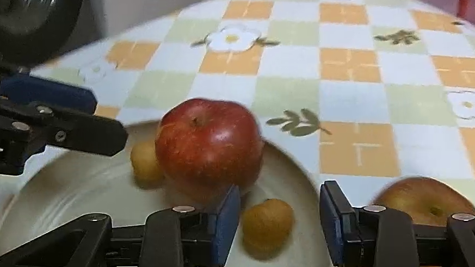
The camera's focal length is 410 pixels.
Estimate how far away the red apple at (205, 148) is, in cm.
22.6
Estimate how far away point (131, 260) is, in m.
0.09
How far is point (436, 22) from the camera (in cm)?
45.2
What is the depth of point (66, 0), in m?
1.05
